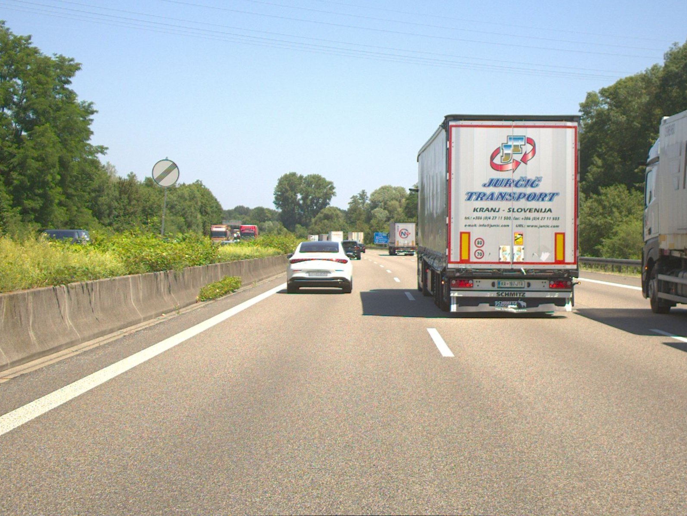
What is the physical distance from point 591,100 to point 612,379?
38.1ft

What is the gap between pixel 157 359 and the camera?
18558 mm

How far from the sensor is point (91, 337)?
21.0 m

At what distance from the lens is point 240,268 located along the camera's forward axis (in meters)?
43.8

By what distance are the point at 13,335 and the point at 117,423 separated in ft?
18.3

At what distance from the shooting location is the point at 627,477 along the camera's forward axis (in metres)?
9.52

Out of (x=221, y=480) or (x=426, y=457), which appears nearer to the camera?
(x=221, y=480)

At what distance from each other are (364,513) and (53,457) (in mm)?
2907

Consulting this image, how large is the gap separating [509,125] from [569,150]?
1.20m

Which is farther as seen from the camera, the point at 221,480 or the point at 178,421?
the point at 178,421

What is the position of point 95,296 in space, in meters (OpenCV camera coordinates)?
(-3.73, 0.57, 22.17)

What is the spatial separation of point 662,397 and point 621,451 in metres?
3.75

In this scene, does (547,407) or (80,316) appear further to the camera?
(80,316)

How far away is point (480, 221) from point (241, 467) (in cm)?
1766

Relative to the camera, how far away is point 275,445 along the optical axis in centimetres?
1097

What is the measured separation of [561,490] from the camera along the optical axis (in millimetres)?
9054

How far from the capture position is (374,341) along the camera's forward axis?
2206cm

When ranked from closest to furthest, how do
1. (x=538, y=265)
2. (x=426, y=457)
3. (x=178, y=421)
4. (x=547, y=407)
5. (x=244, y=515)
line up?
(x=244, y=515)
(x=426, y=457)
(x=178, y=421)
(x=547, y=407)
(x=538, y=265)

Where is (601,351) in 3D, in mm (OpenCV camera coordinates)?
(3530, 1273, 20071)

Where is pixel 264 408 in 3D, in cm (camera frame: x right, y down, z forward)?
(-71, 135, 1325)

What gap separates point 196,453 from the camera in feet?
34.5

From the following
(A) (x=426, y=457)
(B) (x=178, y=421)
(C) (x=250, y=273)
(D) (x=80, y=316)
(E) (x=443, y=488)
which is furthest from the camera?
(C) (x=250, y=273)

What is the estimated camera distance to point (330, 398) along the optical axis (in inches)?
562
